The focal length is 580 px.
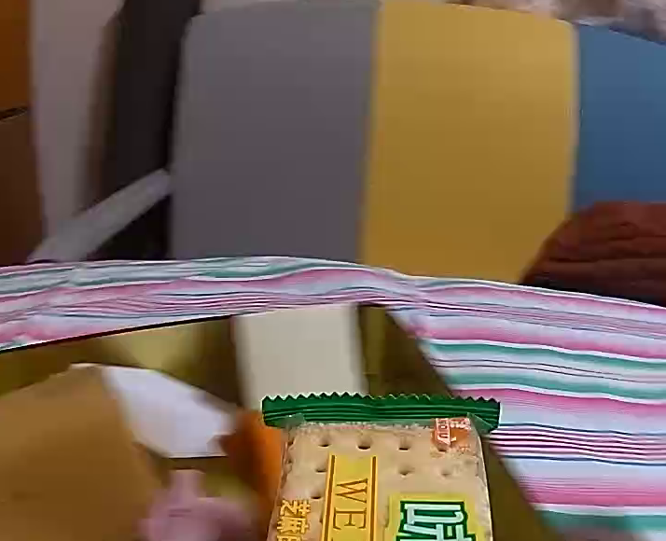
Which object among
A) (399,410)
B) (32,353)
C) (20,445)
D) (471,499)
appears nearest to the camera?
(471,499)

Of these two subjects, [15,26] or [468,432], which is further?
[15,26]

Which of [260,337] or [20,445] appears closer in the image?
[20,445]

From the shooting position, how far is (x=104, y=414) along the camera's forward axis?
7.94 inches

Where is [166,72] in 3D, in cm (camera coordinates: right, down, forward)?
(-34.7, -43.2, 113.2)

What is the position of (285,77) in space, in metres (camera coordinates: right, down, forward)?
(-0.091, -0.368, 1.042)

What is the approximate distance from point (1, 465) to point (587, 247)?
0.604 metres

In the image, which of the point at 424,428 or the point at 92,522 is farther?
the point at 92,522

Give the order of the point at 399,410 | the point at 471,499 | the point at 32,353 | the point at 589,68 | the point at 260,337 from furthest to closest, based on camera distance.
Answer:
the point at 589,68 → the point at 32,353 → the point at 260,337 → the point at 399,410 → the point at 471,499

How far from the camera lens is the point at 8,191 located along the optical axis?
1250mm

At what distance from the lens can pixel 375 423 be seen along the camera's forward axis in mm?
133

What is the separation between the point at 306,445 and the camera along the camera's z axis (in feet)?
0.421

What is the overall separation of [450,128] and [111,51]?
0.861 meters

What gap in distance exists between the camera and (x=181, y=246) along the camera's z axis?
110.5 centimetres

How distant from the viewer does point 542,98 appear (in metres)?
0.988

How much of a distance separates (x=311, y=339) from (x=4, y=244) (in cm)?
127.8

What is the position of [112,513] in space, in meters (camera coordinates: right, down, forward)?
(-0.089, 0.091, 0.200)

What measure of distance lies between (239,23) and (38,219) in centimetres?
76.0

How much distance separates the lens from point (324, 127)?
3.404 ft

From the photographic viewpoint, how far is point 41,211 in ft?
4.636

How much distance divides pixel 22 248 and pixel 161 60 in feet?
1.960

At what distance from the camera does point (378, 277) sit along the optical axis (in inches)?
19.94

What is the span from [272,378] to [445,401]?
0.117 metres
